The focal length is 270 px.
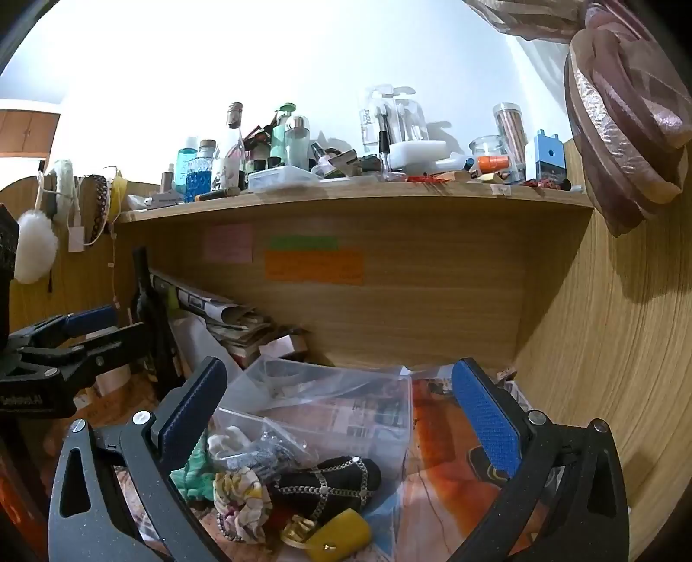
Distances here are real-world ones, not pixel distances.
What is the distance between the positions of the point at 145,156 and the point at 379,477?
1.00 m

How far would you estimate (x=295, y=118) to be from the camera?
37.2cm

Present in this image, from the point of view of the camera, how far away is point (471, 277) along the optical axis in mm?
449

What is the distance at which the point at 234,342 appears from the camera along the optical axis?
0.47 metres

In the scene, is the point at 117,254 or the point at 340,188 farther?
the point at 117,254

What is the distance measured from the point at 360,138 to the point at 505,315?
1.455 ft

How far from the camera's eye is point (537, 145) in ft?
0.81

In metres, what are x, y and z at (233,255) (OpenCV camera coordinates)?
(-0.239, -0.072, 0.569)

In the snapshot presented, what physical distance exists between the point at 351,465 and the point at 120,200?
22.83 inches

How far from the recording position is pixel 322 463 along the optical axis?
274 millimetres

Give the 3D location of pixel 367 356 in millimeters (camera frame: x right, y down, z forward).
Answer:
(57, 139, 528)

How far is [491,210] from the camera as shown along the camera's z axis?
34.1 centimetres

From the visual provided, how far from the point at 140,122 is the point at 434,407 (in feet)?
3.90

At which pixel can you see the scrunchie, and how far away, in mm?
[241, 496], 166 mm

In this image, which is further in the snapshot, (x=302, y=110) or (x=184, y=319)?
(x=302, y=110)

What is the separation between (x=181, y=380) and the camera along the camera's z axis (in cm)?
42.5

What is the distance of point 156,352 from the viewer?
39.2cm

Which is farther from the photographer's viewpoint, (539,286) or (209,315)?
(209,315)

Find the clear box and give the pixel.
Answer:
(346,410)
